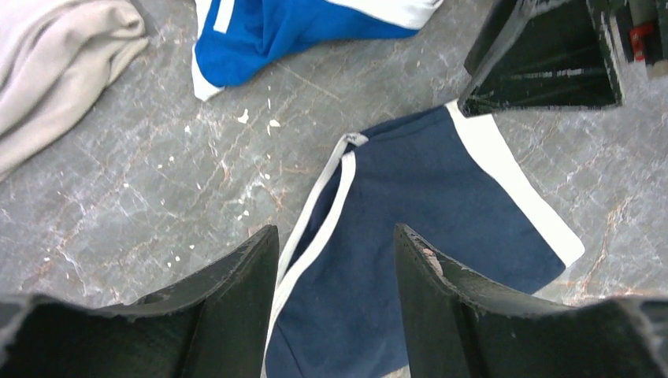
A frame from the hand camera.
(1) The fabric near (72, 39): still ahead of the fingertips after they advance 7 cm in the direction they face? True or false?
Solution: true
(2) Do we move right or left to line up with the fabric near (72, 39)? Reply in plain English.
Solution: Measured against the claw, the fabric near (72, 39) lies left.
